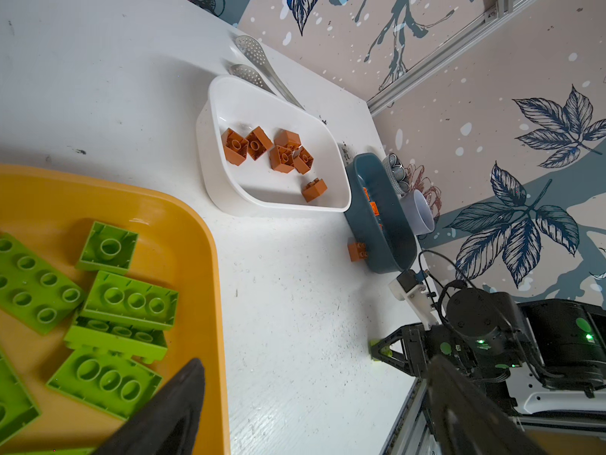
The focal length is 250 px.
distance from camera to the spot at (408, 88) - 0.823 m
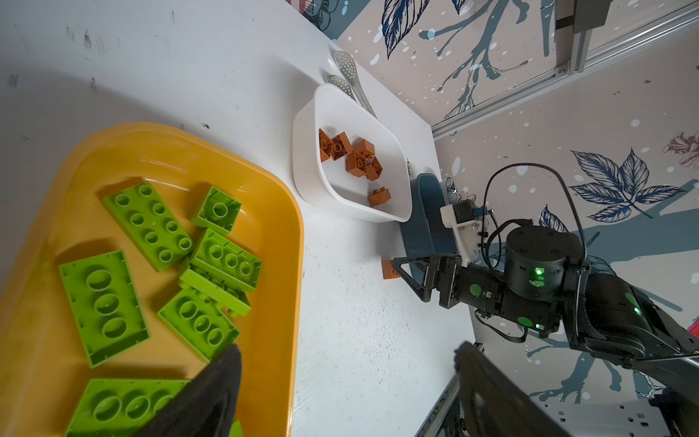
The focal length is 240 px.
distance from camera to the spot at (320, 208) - 0.353 m
